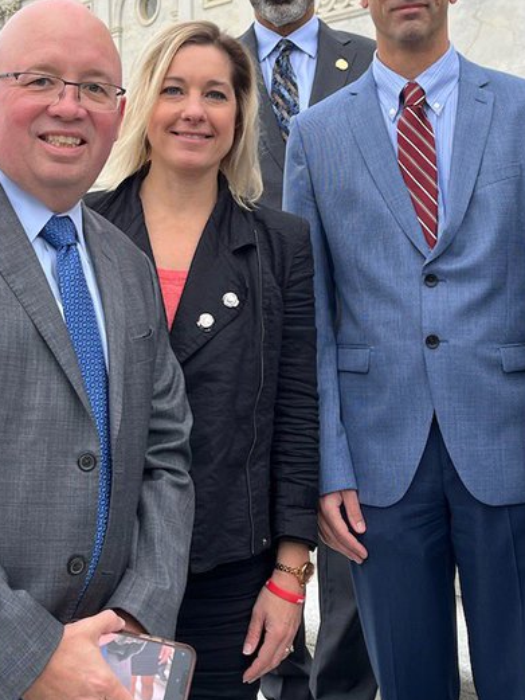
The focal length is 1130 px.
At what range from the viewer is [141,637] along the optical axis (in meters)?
2.22

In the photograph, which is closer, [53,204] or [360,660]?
[53,204]

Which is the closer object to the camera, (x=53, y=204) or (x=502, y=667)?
(x=53, y=204)

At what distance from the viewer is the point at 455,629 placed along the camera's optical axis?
9.78 feet

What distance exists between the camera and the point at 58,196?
7.66 ft

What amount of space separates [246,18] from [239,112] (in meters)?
37.4

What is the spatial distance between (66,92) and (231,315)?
784 millimetres

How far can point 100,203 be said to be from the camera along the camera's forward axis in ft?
10.1

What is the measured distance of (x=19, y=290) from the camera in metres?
2.21

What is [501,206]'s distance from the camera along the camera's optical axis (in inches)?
115

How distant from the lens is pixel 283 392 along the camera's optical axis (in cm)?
294

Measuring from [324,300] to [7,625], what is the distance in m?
1.38

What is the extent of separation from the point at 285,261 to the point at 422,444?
0.58 meters

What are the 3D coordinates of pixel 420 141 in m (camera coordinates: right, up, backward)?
(0.44, 0.58, -3.07)

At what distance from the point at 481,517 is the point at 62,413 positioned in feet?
3.82

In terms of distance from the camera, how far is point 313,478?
294 centimetres

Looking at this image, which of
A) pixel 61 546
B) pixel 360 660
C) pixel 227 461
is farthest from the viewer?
pixel 360 660

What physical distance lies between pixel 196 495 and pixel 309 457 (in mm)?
321

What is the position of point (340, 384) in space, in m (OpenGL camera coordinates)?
(0.21, -0.09, -3.06)

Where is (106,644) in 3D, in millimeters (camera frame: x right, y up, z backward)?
(-285, -534, -2182)

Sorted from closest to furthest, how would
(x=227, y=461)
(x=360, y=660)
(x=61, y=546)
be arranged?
(x=61, y=546)
(x=227, y=461)
(x=360, y=660)

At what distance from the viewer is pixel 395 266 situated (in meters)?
2.97

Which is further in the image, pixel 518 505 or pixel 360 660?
pixel 360 660
